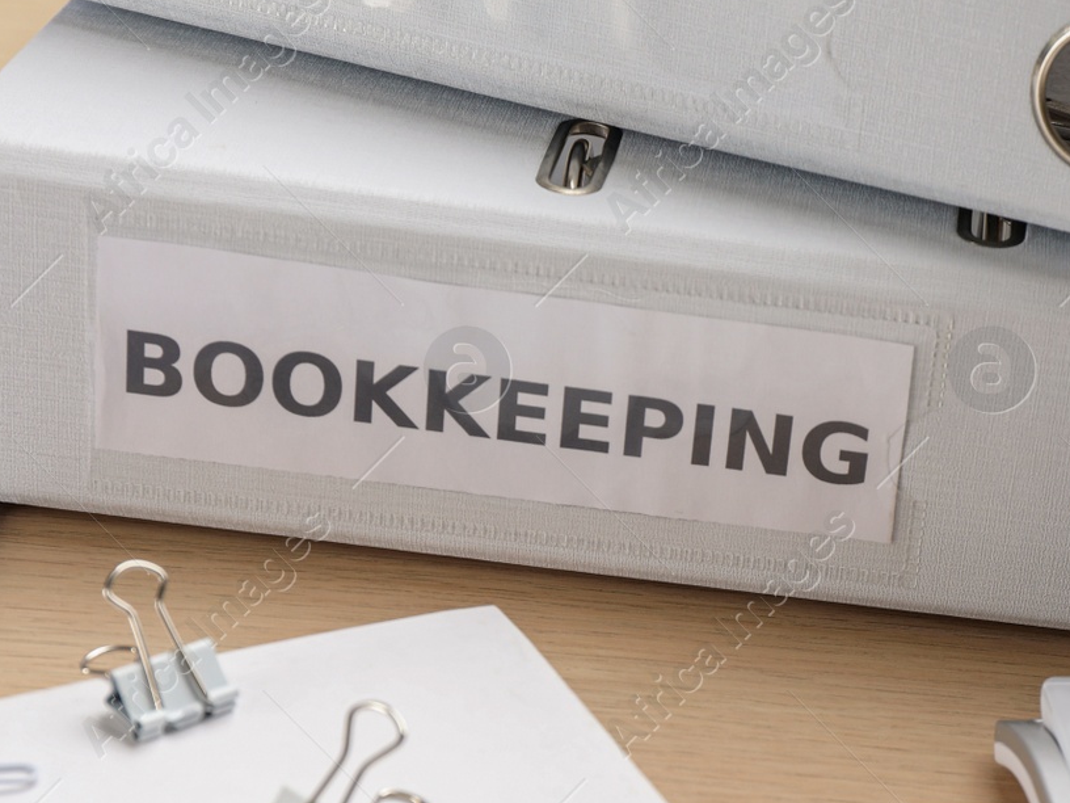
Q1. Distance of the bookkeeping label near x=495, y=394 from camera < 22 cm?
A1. no

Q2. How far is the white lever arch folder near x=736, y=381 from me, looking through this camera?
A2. 51.0 cm

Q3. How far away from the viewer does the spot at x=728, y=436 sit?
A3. 51.5 cm

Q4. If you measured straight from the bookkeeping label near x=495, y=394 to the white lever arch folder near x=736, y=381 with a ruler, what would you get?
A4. 4.5 cm

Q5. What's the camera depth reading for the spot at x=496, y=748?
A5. 48.8 cm

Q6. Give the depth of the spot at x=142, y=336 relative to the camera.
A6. 51.4 cm

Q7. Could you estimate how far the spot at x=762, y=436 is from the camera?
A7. 51.5 cm

